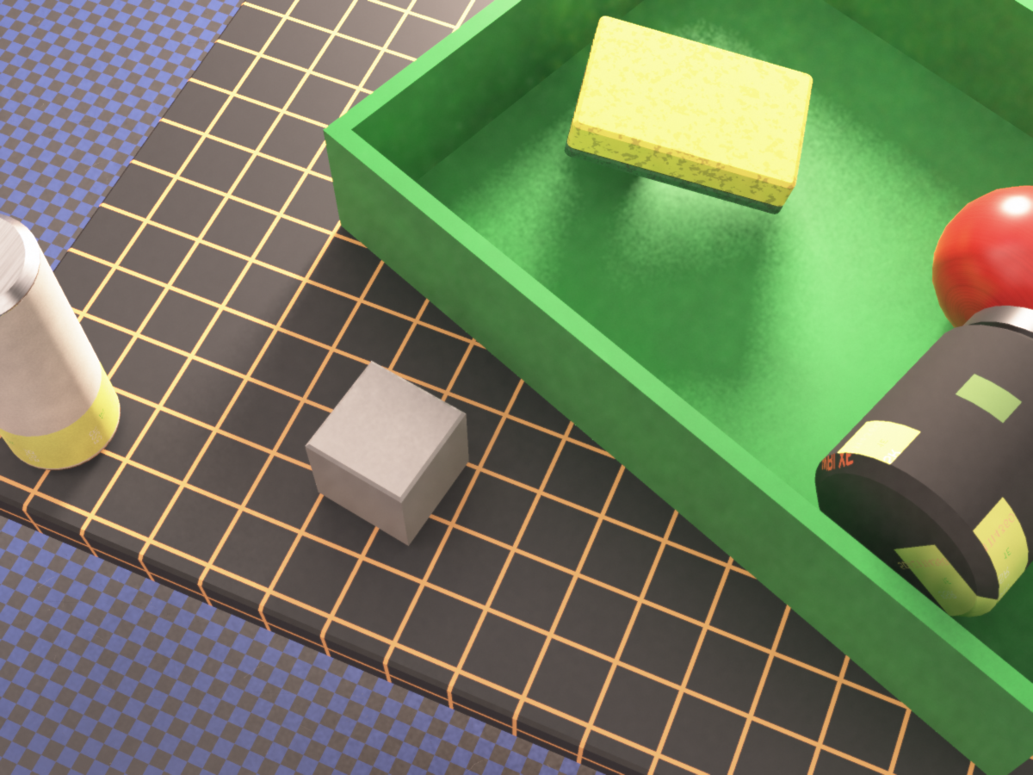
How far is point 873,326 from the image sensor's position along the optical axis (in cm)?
67.0

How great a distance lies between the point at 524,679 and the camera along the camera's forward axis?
0.59 m

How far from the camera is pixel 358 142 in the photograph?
24.90 inches

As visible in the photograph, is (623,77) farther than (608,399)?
Yes

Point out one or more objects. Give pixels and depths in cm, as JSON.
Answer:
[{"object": "sponge", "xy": [690, 115], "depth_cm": 65.7}]

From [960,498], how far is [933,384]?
5.6 centimetres

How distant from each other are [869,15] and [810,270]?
168mm

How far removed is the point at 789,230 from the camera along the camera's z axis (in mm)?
697

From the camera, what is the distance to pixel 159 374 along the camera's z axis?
659 mm

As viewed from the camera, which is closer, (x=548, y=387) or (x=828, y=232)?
(x=548, y=387)

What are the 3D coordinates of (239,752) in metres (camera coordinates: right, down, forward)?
(-0.244, 0.321, 1.216)

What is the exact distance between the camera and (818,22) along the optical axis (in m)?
0.77

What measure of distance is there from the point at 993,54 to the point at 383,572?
407 mm

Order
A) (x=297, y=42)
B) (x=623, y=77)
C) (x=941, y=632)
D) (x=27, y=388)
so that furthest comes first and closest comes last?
1. (x=297, y=42)
2. (x=623, y=77)
3. (x=27, y=388)
4. (x=941, y=632)

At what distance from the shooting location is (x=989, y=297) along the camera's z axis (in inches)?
24.10

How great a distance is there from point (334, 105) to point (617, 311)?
0.20m

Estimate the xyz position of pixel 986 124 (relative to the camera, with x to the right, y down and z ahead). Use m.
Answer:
(0.249, -0.139, 0.731)

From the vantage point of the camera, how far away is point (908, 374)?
1.926ft
